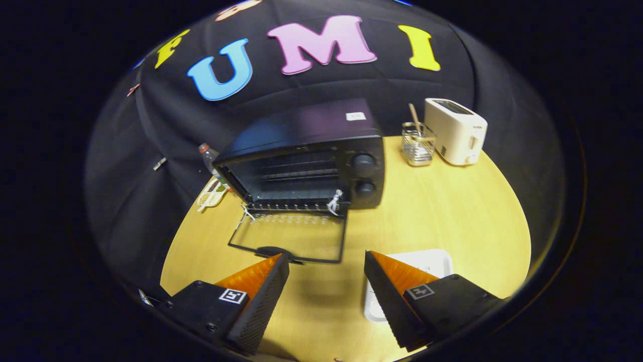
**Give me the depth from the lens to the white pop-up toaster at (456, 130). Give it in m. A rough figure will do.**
0.30 m

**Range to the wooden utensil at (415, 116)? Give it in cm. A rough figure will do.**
40 cm

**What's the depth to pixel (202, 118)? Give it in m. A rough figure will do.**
0.54 m

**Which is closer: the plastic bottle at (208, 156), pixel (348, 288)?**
pixel (348, 288)

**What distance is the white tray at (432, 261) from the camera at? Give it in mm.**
222 mm

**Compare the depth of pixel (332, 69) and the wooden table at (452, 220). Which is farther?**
pixel (332, 69)

